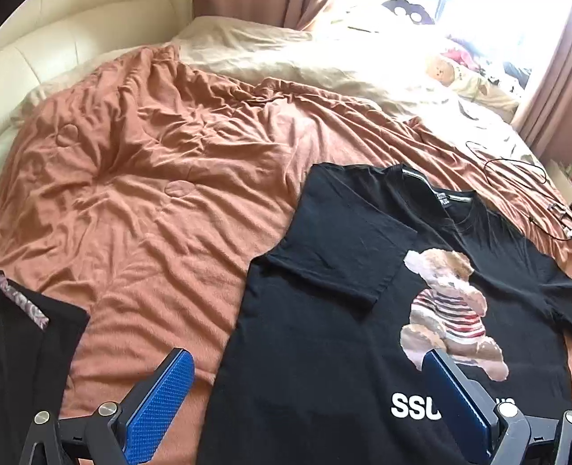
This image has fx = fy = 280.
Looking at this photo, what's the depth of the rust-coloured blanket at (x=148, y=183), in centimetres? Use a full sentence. The rust-coloured blanket at (x=148, y=183) has a depth from the camera of 46.3 centimetres.
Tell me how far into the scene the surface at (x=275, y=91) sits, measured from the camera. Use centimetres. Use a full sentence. The camera is separated from the surface at (x=275, y=91) by 68.8 centimetres.
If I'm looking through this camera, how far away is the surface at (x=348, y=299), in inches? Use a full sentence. Relative to the camera, the surface at (x=348, y=299) sits at a depth of 12.9 inches.
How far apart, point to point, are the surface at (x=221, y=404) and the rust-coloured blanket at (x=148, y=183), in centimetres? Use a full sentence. The estimated distance from the rust-coloured blanket at (x=148, y=183) to the surface at (x=221, y=404) is 40.1 centimetres.
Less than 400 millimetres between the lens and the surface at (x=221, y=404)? yes
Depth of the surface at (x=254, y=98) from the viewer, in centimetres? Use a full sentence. The distance between the lens and the surface at (x=254, y=98) is 65.3 centimetres.
